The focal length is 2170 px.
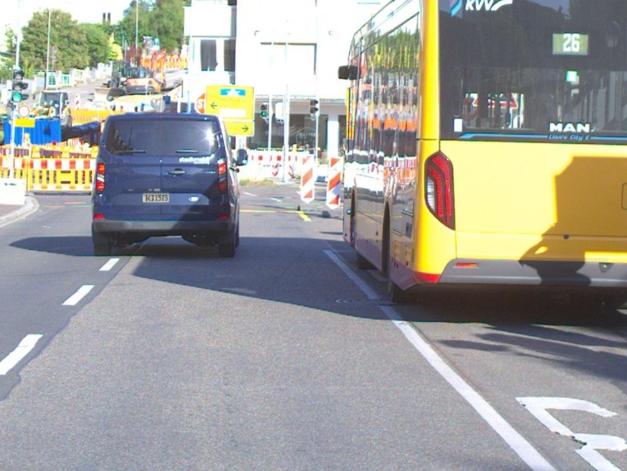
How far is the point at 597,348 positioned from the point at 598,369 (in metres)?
1.77

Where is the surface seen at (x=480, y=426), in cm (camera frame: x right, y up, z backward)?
(94, -107, -1234)

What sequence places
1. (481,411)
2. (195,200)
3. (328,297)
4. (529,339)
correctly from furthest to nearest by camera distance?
(195,200) → (328,297) → (529,339) → (481,411)

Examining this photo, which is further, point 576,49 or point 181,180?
point 181,180

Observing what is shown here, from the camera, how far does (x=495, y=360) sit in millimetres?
16428

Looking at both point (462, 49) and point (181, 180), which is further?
point (181, 180)

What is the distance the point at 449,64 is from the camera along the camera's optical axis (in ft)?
60.4

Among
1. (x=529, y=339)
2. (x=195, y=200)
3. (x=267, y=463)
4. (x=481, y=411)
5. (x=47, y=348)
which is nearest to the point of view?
(x=267, y=463)

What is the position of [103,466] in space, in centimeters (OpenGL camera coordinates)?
(-104, -113, -1075)

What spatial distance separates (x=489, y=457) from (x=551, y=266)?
715 centimetres

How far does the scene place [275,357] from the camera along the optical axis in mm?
16329

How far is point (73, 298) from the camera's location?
21.4 meters

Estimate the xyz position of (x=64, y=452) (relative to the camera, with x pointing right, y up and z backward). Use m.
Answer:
(-1.28, -1.11, -11.16)

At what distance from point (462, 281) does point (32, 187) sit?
34.7 meters

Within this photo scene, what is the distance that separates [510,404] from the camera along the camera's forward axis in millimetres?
13508

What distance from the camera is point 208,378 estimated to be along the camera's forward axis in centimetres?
1482

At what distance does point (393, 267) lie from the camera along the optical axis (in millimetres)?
22997

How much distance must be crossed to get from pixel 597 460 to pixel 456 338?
7021mm

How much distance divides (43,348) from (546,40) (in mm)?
4989

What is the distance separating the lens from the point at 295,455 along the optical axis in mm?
11143

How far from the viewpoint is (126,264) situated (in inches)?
1092

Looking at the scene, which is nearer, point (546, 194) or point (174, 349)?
point (174, 349)

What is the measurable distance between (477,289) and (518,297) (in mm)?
1251
